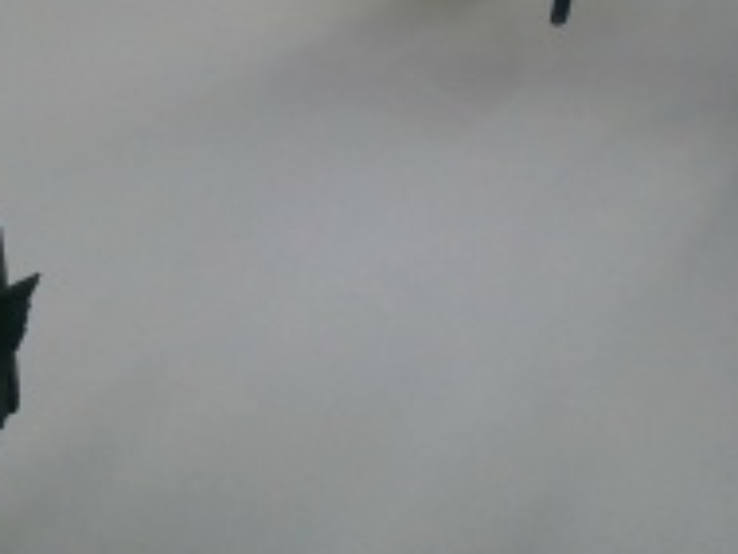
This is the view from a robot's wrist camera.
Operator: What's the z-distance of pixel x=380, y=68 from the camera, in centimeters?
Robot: Its depth is about 33 cm.
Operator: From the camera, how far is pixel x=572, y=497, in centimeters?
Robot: Around 20 cm.
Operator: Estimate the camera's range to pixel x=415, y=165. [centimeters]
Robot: That's 29 cm.
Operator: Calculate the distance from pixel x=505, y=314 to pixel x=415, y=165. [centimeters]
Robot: The distance is about 7 cm.
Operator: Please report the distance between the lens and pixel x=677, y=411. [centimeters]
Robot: About 22 cm from the camera.
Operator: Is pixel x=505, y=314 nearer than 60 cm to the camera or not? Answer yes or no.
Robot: Yes
